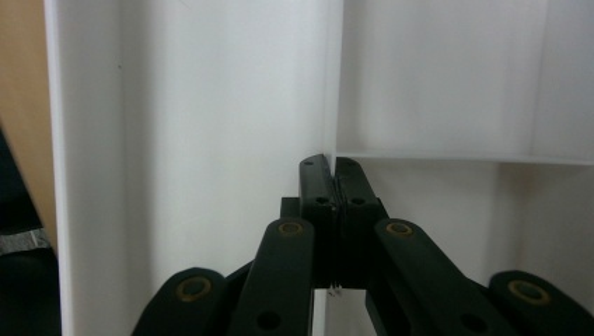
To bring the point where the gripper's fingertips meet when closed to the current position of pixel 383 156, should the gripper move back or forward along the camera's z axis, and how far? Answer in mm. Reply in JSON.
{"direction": "forward", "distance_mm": 87}

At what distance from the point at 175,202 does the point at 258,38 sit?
0.408 feet

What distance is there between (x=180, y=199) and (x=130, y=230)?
40mm

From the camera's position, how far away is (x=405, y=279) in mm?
62

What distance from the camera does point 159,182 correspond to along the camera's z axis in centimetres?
21.2

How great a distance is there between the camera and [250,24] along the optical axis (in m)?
0.195

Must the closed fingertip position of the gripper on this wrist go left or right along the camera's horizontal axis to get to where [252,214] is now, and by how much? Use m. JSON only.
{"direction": "left", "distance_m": 0.039}

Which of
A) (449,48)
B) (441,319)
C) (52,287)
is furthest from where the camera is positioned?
(52,287)

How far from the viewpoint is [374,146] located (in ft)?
0.657

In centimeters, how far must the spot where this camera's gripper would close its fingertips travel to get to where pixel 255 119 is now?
10.4

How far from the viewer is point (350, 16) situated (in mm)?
191

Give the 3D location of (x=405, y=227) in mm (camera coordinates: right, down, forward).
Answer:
(29, 16, 80)

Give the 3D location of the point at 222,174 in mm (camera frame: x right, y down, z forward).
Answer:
(-51, 5, 208)

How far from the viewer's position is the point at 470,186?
0.201 metres

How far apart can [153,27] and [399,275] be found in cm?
21.1

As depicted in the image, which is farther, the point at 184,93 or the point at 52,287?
the point at 52,287

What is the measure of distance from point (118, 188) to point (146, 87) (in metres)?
0.070

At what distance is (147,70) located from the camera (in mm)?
203

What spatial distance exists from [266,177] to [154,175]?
79 millimetres

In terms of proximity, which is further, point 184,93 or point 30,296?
point 30,296

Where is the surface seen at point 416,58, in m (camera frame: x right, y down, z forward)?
(0.077, -0.070, 0.193)

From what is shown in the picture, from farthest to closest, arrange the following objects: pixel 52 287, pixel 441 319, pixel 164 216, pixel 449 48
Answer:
pixel 52 287 → pixel 164 216 → pixel 449 48 → pixel 441 319

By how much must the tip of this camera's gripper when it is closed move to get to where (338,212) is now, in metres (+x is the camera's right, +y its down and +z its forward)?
(0.003, 0.007, -0.023)

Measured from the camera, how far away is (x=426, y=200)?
20.3 centimetres

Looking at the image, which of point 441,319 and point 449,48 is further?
point 449,48

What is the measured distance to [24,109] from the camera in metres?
0.251

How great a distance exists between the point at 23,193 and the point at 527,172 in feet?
1.406
